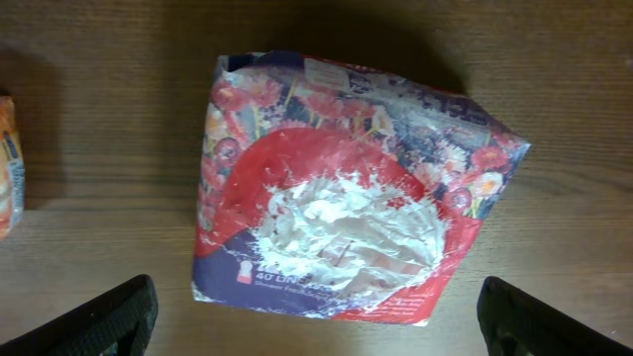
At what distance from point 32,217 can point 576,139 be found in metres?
0.33

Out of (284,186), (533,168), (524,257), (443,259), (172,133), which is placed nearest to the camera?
(284,186)

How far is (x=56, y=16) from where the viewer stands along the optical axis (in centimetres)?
14.3

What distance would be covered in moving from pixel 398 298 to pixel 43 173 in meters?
0.20

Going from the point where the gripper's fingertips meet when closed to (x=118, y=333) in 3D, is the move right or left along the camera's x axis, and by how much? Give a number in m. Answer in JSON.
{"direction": "left", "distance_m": 0.048}

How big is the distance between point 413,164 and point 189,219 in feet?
0.46

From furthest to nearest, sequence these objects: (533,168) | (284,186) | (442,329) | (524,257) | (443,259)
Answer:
(442,329) > (524,257) > (533,168) > (443,259) > (284,186)

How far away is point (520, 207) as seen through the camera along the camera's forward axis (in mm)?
212

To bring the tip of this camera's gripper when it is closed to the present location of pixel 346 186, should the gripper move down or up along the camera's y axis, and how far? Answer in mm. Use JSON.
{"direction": "up", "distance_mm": 31}

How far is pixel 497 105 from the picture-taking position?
0.581 feet

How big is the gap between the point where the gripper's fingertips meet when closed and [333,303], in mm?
68

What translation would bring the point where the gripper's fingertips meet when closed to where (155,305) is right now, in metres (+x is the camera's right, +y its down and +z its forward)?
(-0.048, 0.004, 0.003)

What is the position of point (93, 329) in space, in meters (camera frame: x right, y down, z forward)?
(-0.048, 0.034, 0.070)

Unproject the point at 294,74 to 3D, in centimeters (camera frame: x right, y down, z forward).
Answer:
(-0.7, -3.8, 11.8)

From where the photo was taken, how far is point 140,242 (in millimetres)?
204

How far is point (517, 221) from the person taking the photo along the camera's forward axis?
21.7 centimetres

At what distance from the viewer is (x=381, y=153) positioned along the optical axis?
0.405ft

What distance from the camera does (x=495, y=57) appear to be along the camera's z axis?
0.17 metres

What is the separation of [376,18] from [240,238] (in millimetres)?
120

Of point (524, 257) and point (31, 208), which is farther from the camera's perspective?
point (524, 257)

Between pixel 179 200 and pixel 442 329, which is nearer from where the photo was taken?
pixel 179 200

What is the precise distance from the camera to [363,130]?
12.1 cm

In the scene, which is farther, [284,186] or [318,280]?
[318,280]

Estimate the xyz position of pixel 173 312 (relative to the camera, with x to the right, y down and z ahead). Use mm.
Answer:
(-104, 101, 236)

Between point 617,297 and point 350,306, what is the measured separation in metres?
0.26

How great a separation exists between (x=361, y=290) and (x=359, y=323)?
0.400ft

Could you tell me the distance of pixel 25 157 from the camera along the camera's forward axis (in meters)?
0.17
